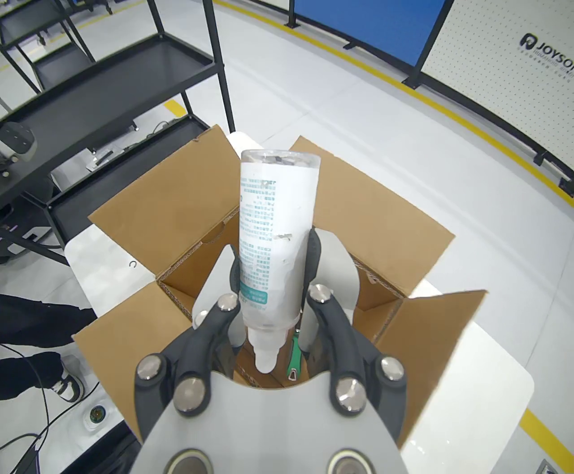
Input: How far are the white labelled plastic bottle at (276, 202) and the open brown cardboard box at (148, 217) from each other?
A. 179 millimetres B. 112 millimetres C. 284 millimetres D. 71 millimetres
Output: C
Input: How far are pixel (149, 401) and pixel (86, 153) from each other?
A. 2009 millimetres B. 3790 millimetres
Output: A
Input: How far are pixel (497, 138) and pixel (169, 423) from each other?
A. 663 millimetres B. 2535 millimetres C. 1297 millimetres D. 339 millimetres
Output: B
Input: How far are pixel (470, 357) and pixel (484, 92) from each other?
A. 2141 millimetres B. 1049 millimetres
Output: A
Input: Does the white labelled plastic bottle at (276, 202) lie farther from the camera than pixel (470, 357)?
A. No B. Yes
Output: A
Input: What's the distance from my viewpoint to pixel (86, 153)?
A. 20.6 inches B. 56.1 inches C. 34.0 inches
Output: B
